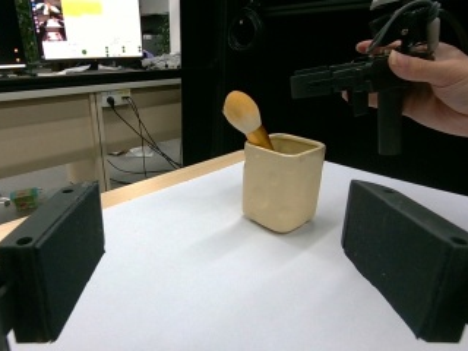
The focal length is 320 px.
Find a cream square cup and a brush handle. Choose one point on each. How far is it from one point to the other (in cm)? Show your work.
Cream square cup: pixel (281, 180), depth ≈ 38.0 cm
Brush handle: pixel (258, 138), depth ≈ 40.6 cm
Gap across the image ≈ 5.9 cm
Depth gap = 40.6 − 38.0 = 2.6 cm
Straight-line distance = √(gap across the image² + depth gap²) = √(5.9² + 2.6²) = 6.4 cm
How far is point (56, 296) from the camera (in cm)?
7.3
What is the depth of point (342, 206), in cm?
47.8
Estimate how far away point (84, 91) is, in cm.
143.0
